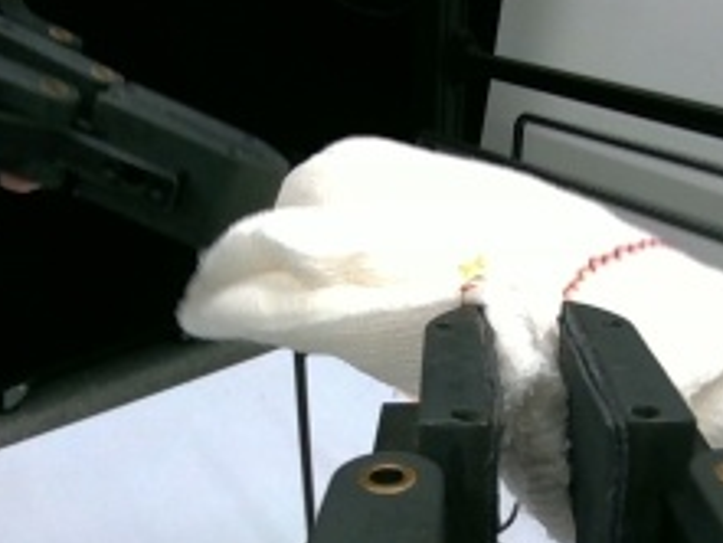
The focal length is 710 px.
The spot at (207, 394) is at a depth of five hundred sixty-four millimetres.
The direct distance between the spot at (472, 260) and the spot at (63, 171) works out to ninety-three millimetres.
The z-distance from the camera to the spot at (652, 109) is one thousand sixty-five millimetres.
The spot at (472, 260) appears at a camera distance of one hundred eighteen millimetres.
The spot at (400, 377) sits one hundred twenty-eight millimetres from the camera.
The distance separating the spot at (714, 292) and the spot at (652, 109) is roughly one thousand seventy-nine millimetres.
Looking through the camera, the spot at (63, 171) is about one hundred sixty-one millimetres away.
